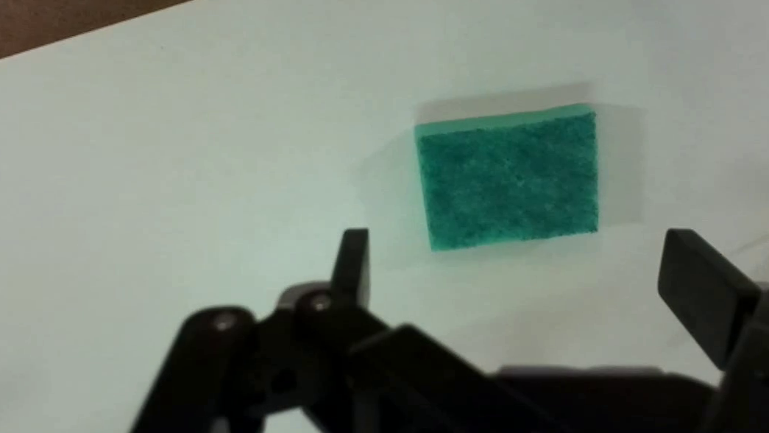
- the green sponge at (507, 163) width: 8.7 centimetres
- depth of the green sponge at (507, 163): 26.6 centimetres
